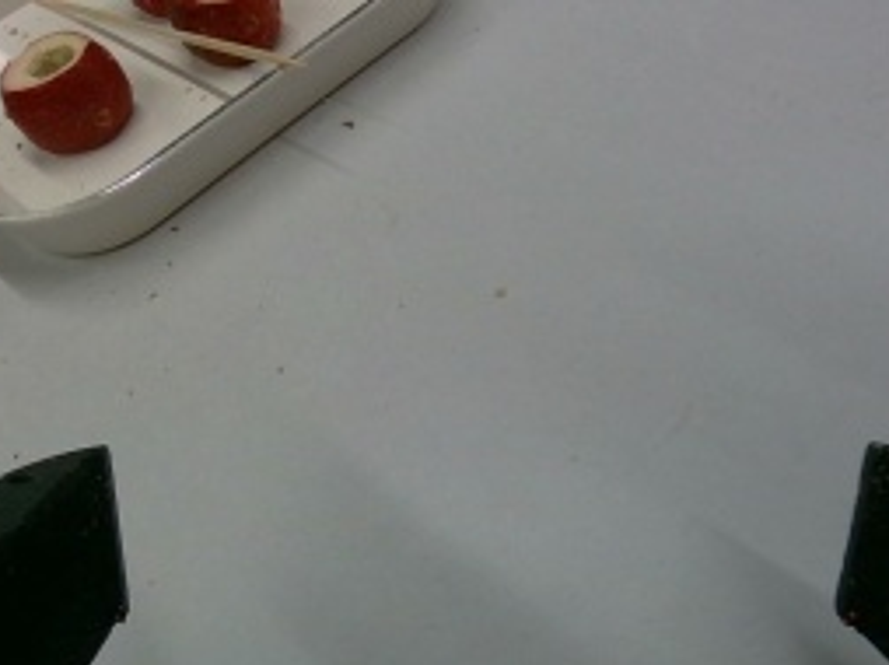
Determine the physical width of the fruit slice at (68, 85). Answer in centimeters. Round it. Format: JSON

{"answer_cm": 3}

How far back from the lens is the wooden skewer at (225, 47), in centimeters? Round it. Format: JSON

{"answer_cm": 20}

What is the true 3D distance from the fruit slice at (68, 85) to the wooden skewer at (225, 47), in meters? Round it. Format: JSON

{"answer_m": 0.04}

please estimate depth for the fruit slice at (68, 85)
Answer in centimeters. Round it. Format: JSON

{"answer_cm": 19}

